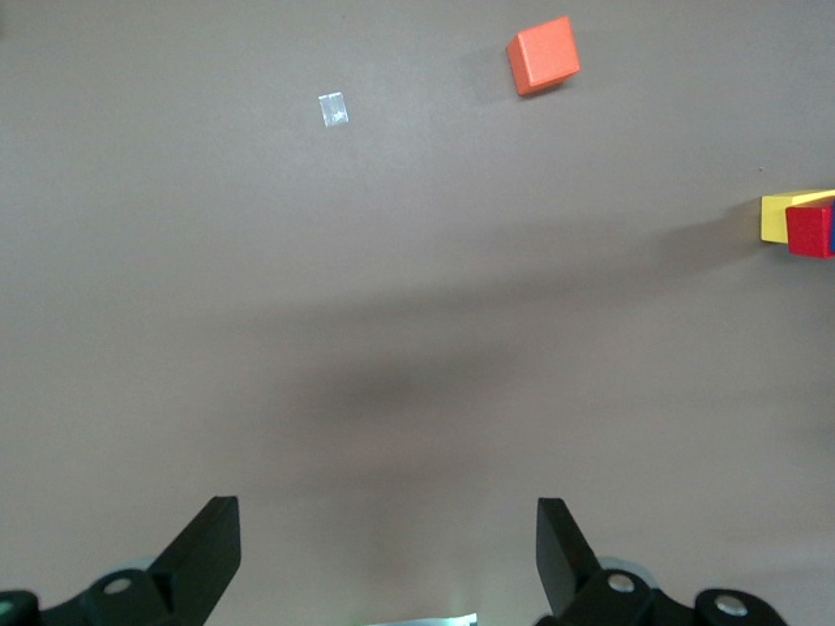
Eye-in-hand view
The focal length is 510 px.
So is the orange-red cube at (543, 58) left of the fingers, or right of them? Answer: right
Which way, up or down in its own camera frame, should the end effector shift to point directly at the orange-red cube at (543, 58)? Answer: up
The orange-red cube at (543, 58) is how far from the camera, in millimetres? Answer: 465 millimeters
